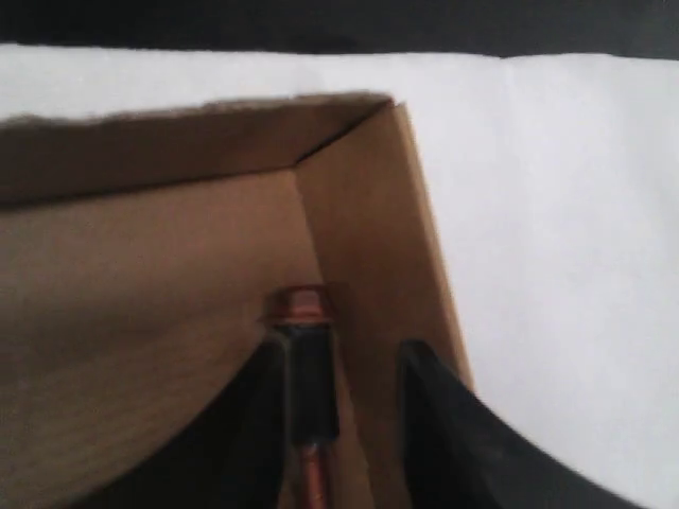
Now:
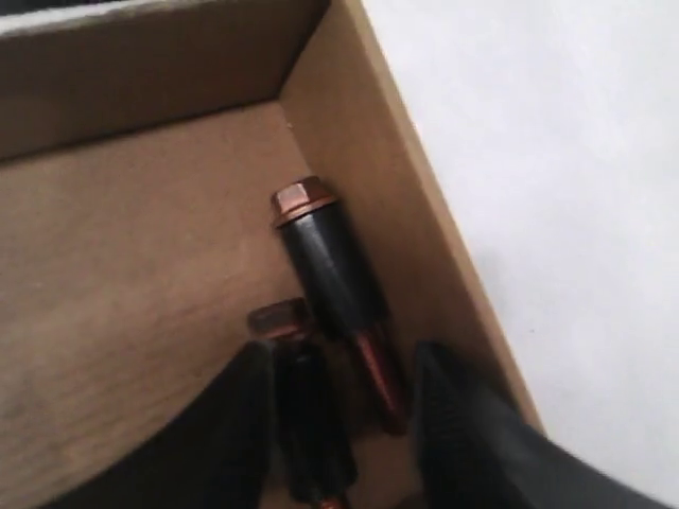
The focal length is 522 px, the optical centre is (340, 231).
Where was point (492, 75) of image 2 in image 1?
[469, 169]
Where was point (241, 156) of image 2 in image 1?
[253, 221]
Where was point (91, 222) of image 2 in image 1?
[106, 276]
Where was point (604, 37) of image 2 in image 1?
[554, 147]
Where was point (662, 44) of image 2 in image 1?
[594, 158]
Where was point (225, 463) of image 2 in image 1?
on the gripper
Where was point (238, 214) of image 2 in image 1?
[245, 278]
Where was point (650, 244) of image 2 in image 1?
[572, 332]
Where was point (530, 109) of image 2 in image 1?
[495, 204]
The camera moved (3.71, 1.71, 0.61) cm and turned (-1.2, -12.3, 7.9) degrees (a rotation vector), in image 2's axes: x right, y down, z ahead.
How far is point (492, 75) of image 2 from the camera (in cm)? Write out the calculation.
Same point in image 1: (469, 169)
Lens distortion: small
Without the rotation = (469, 169) rotated by (1.2, 12.3, -7.9) degrees = (585, 126)
Shift in x = 585 − 492 = 93 px
Pixels from centre = 585 − 340 = 245 px
Depth = (focal length × move right − pixels from centre × move ahead) / shift = (522 × 3.71 − 245 × 0.61) / 93 = (1936.62 − 149.45) / 93 = 1787.17 / 93 = 19.2 cm
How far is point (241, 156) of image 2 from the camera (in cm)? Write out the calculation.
Same point in image 1: (253, 221)
Lens distortion: small
Without the rotation = (253, 221) rotated by (1.2, 12.3, -7.9) degrees = (364, 214)
Shift in x = 364 − 241 = 123 px
Pixels from centre = 364 − 340 = 24 px
Depth = (focal length × move right − pixels from centre × move ahead) / shift = (522 × 3.71 − 24 × 0.61) / 123 = (1936.62 − 14.64) / 123 = 1921.98 / 123 = 15.6 cm
